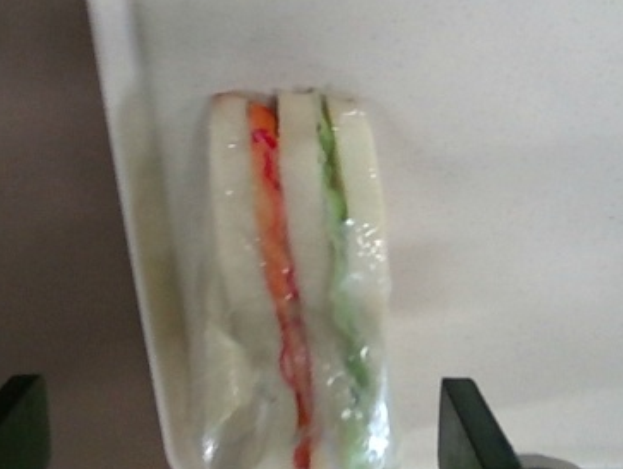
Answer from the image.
> Can you see whether point [495, 140] or point [308, 435] is farther from the camera?
Point [495, 140]
> how far is point [308, 435] from point [495, 140] in real life
Round it.
About 4 inches
> I want the one farther from the camera, point [462, 456] or point [450, 136].
Point [450, 136]
> Which is nearer to us in this shot, point [502, 280] or point [261, 103]?
Point [261, 103]
> Compute the depth of point [158, 169] in camera coordinates. Round it.
About 9 inches
> How far is point [502, 280] from point [158, 169]? Round it.
About 5 inches
> So how far is point [462, 456] from point [450, 136]? Round it.
About 4 inches
